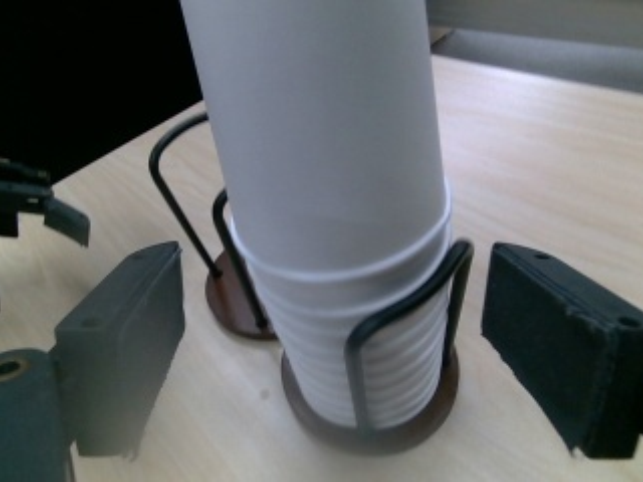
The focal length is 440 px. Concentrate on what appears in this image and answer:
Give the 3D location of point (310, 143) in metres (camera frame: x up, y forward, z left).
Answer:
(0.028, 0.123, 0.003)

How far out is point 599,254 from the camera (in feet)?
1.037

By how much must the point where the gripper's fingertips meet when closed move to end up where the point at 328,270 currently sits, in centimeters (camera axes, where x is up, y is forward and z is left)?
(-0.4, 3.7, 0.0)

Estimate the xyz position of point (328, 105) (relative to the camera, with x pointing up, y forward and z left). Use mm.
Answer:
(36, 118, -2)

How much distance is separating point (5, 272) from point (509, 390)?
44.9 cm

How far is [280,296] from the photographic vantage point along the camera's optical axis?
0.552 feet

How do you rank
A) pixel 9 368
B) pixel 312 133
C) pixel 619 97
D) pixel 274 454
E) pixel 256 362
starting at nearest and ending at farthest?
1. pixel 9 368
2. pixel 312 133
3. pixel 274 454
4. pixel 256 362
5. pixel 619 97

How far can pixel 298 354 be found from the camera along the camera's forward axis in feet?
0.663

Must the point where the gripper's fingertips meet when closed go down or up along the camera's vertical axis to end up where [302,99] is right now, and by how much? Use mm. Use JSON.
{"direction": "up", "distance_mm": 44}

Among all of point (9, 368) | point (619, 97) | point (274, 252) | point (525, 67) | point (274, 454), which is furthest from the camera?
point (525, 67)

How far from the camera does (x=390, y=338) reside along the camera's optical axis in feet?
0.583

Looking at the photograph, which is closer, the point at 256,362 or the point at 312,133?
the point at 312,133

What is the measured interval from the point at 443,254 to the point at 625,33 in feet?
5.030

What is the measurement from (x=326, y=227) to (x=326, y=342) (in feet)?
0.190

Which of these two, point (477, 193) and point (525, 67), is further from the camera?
point (525, 67)

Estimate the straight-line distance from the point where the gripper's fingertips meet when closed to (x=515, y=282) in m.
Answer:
0.044

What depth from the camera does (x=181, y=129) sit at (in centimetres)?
27.7

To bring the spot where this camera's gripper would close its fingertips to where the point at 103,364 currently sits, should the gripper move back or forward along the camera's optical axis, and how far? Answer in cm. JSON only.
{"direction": "back", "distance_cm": 4.8}

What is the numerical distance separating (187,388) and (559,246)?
11.09 inches

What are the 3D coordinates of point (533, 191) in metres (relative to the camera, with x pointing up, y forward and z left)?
(0.041, 0.370, -0.174)

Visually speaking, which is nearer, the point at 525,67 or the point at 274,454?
the point at 274,454

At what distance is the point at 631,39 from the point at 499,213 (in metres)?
1.332

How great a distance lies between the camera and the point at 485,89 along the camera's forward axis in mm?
498

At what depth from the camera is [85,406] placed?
0.067 m

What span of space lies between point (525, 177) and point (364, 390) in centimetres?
27.7

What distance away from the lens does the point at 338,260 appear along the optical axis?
0.481 feet

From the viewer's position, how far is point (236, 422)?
0.267 meters
